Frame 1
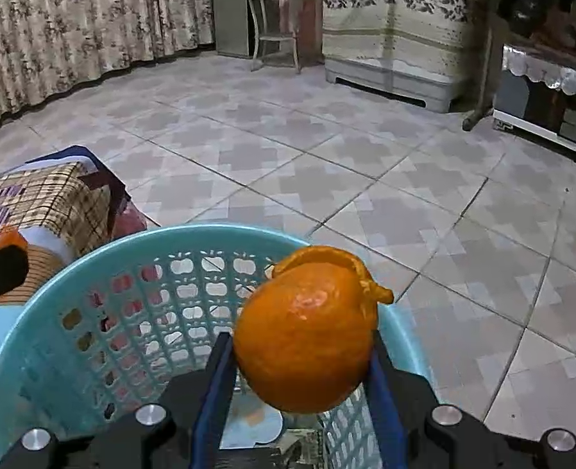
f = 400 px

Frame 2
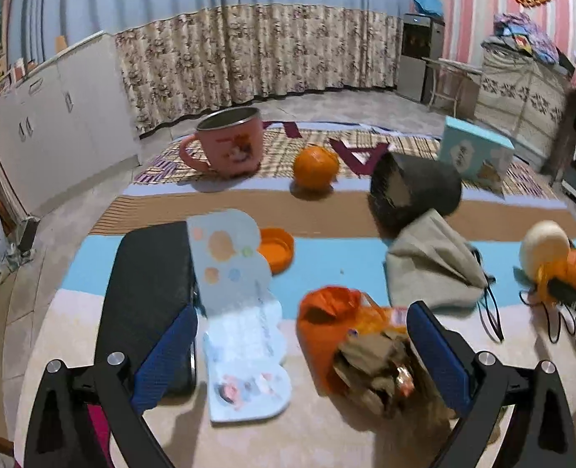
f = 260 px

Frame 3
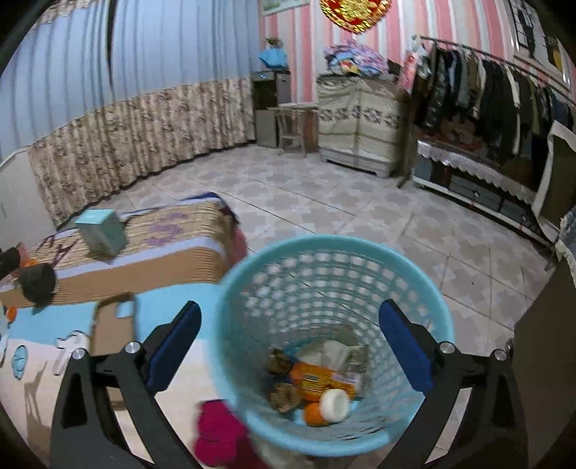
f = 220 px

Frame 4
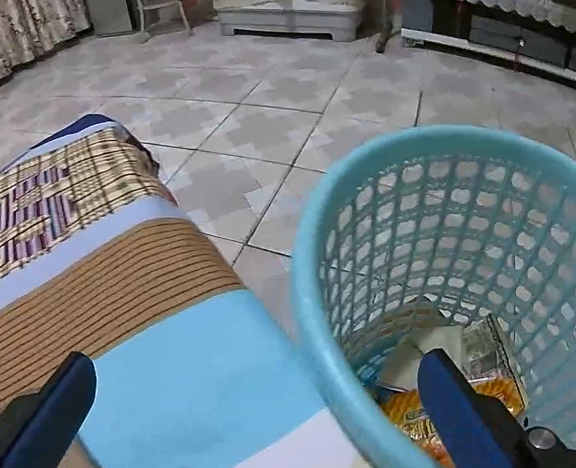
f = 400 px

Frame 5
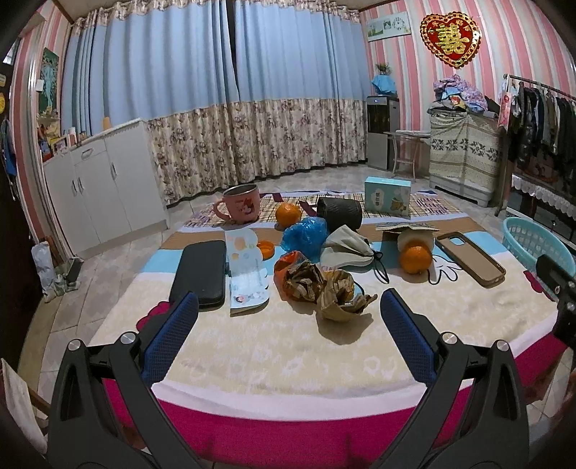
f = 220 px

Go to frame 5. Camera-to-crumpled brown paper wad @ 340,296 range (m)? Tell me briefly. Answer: Depth: 0.22 m.
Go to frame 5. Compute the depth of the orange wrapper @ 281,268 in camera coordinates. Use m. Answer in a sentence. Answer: It's roughly 0.30 m from the lens.
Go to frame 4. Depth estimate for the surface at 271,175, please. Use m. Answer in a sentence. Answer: The depth is 1.05 m.
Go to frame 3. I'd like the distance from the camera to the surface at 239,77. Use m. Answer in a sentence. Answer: The depth is 2.25 m.
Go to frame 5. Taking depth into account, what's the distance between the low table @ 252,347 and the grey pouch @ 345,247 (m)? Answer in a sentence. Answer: I'd say 0.20 m.
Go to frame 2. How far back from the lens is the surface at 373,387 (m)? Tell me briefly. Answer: 0.10 m.
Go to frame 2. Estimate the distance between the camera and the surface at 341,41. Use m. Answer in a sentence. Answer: It's roughly 1.99 m from the lens.
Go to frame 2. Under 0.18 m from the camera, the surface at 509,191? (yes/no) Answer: No.
